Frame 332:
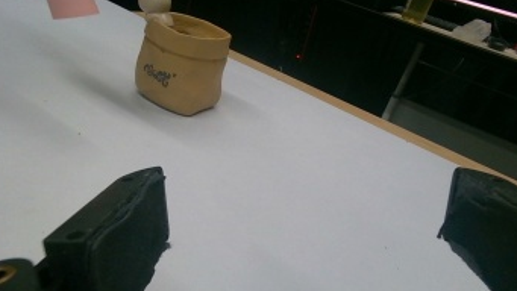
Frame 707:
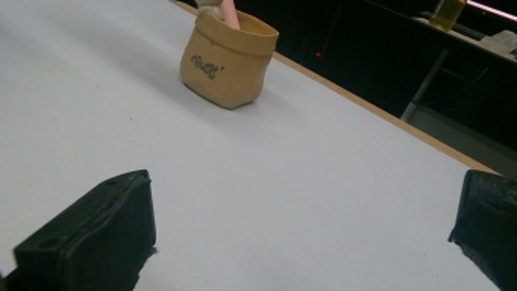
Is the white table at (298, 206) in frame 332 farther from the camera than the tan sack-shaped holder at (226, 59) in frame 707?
No.

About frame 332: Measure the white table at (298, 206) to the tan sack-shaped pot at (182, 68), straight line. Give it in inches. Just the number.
6.3

